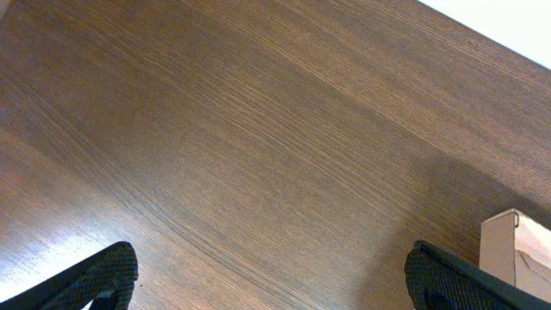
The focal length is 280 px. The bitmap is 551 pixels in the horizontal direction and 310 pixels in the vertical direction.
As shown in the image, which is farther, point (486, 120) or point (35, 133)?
point (35, 133)

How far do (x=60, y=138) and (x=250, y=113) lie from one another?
265mm

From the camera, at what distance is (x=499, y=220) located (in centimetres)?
30.2

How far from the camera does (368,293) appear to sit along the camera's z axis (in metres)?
0.34

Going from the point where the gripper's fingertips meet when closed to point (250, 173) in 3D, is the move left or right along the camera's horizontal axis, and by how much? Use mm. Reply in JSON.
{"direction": "left", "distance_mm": 32}

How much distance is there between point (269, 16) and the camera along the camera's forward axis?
14.43 inches

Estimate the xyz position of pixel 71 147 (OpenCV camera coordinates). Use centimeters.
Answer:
(-28.1, -1.1, 37.9)

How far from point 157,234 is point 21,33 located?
34.3 cm

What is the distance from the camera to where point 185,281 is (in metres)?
0.36

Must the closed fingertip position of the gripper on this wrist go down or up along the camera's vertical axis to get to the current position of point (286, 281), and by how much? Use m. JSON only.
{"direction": "down", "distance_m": 0.125}

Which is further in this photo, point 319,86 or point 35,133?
point 35,133

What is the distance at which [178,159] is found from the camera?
14.49 inches

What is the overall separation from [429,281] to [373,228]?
282 millimetres

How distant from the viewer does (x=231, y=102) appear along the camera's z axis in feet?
1.20

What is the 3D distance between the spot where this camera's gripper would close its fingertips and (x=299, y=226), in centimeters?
26.6

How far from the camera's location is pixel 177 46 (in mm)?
374

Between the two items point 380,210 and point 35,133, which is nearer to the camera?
point 380,210

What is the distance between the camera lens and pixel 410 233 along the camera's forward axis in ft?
1.13

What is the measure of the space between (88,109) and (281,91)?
26.6 cm

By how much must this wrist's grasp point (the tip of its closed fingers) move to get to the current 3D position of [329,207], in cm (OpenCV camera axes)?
(6.7, 3.1, 25.7)

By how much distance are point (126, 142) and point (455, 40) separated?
447 millimetres

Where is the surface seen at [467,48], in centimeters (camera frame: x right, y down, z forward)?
(24.0, -13.5, 34.7)

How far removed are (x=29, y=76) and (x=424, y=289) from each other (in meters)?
0.52

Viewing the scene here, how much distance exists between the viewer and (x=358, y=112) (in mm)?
354

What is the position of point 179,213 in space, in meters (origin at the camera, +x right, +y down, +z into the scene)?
(-0.127, 0.075, 0.365)
